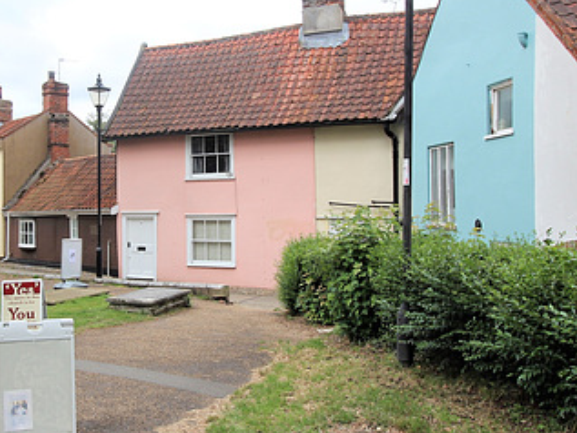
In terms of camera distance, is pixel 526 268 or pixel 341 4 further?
pixel 341 4

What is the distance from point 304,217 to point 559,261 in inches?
564

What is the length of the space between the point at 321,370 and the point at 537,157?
505cm

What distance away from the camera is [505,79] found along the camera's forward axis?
12.9 m

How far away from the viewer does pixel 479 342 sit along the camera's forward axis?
733cm

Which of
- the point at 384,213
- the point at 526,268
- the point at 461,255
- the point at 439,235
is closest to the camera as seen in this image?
the point at 526,268

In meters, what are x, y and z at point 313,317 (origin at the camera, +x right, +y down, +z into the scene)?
(0.49, 2.09, 14.55)

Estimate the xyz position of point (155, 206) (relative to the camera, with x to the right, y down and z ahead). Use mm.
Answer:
(-4477, -338, 22758)

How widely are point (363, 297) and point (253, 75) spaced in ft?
40.9

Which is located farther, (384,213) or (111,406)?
(384,213)

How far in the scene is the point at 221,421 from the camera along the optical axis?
7441 millimetres

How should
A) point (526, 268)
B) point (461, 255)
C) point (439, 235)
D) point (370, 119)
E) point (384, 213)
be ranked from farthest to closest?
point (370, 119), point (384, 213), point (439, 235), point (461, 255), point (526, 268)

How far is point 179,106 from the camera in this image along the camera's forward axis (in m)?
22.6

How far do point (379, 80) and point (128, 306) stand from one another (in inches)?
398

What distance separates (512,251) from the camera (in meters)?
7.82

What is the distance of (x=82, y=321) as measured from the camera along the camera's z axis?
1417cm

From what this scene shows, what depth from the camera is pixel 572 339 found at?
6.04 m

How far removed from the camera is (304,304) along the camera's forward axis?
1500 cm

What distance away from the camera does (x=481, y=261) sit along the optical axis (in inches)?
317

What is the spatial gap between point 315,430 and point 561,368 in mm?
2325

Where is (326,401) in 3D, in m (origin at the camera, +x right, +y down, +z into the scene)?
(0.41, 2.13, 8.13)

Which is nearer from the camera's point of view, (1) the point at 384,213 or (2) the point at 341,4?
(1) the point at 384,213

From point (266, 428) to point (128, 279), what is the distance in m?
17.0
